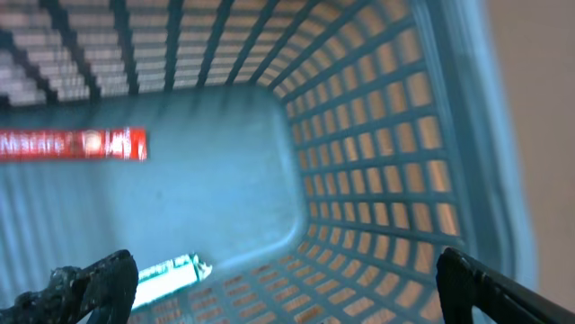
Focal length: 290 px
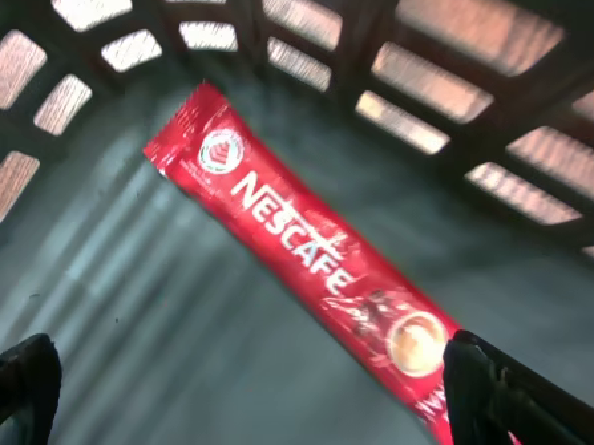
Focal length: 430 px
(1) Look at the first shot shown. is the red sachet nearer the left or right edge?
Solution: left
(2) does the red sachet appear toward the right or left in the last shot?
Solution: right
